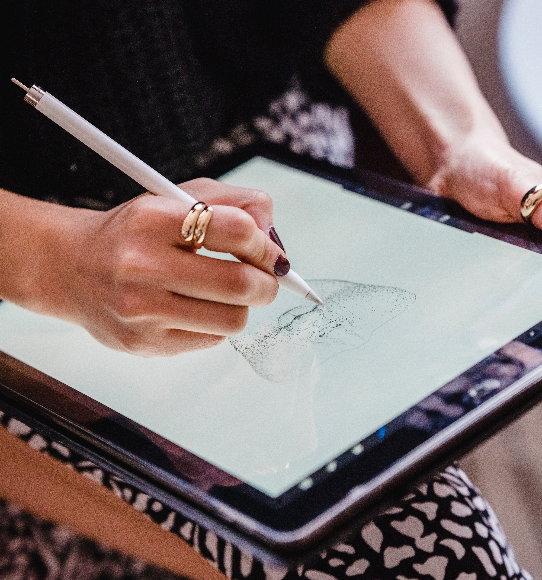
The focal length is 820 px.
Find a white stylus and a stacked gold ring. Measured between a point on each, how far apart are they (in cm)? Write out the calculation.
White stylus: at (132, 164), depth ~ 35.8 cm
Stacked gold ring: at (196, 224), depth ~ 33.1 cm
Gap in the image plane ~ 4.2 cm
Depth gap = 35.8 - 33.1 = 2.7 cm
Distance = sqrt(gap in the image plane**2 + depth gap**2) = sqrt(4.2**2 + 2.7**2) = 5.0 cm
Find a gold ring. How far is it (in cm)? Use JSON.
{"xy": [202, 226], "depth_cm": 33.0}
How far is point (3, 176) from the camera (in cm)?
49.7
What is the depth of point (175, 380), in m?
0.37
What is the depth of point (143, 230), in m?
0.34
